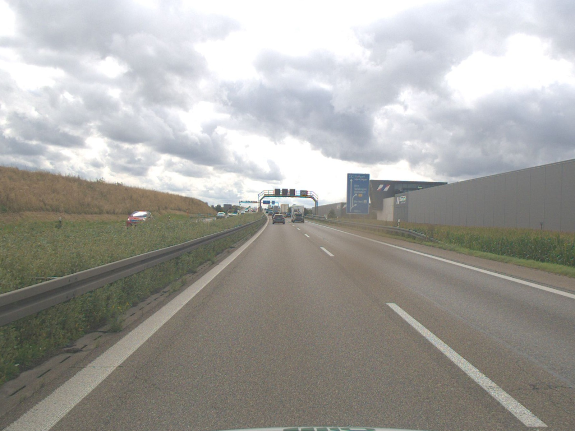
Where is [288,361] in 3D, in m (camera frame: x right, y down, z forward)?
(0.02, 1.46, 6.13)

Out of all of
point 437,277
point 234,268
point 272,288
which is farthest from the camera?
point 234,268

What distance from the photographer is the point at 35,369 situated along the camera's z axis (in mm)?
5874

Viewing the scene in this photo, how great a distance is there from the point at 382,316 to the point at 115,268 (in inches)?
162

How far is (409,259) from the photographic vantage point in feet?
67.3

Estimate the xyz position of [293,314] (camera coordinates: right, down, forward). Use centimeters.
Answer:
(9, 148, 905)

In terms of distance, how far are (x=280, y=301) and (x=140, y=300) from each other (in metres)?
2.44

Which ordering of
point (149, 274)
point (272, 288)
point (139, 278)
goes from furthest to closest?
point (272, 288) > point (149, 274) > point (139, 278)

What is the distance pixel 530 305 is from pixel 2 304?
8335 millimetres

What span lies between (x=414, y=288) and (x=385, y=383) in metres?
7.27

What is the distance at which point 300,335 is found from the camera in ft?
24.1

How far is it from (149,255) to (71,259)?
3474 mm

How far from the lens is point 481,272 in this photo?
16282 mm

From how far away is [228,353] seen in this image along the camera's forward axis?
21.2 feet

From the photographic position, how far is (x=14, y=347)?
5.68 m

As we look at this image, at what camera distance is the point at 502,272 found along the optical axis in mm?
16317

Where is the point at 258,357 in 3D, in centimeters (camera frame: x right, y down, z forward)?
(-32, 147, 632)

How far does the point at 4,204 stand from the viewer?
4906 cm

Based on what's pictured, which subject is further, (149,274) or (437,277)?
(437,277)

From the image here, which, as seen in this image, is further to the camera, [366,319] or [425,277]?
[425,277]

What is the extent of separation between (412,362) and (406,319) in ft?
8.32

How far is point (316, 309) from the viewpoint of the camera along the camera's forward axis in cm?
945
